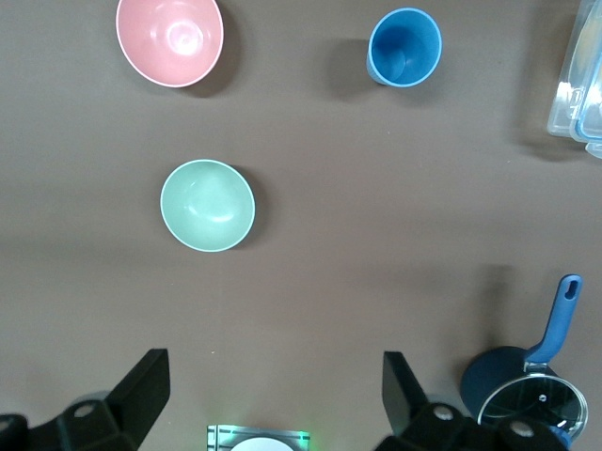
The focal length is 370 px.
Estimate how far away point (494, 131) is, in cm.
54.2
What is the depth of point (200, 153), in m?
0.555
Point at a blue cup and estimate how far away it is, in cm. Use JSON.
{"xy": [406, 42], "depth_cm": 47.9}
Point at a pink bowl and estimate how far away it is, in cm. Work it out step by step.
Pixel: (170, 38)
Opposite edges: (119, 43), (222, 43)
Size in pixels = 222 - 119 = 103 px
Actual size ≈ 13.1 cm
Depth = focal length · actual size / size in pixels = 370 · 13.1 / 103 = 47.1 cm
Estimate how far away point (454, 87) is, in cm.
52.6
